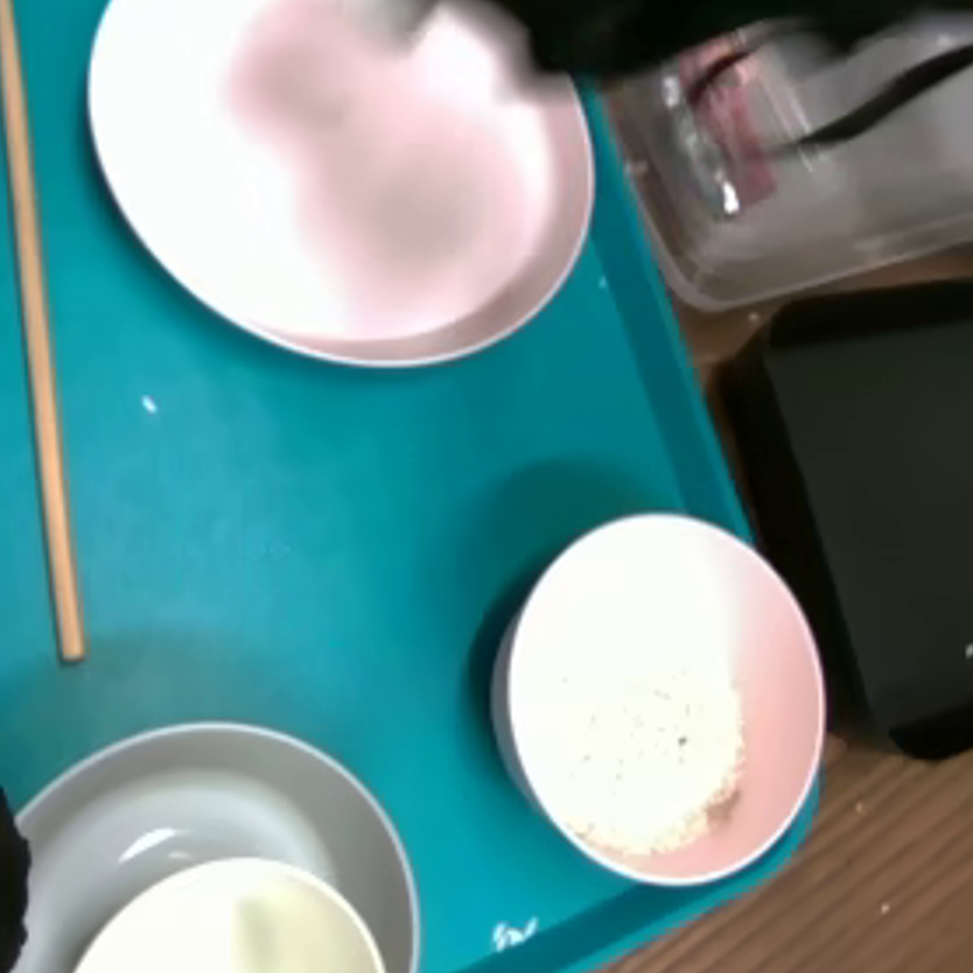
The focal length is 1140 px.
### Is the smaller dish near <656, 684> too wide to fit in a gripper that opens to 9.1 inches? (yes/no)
No.

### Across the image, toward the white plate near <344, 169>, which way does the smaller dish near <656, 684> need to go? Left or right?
Left.

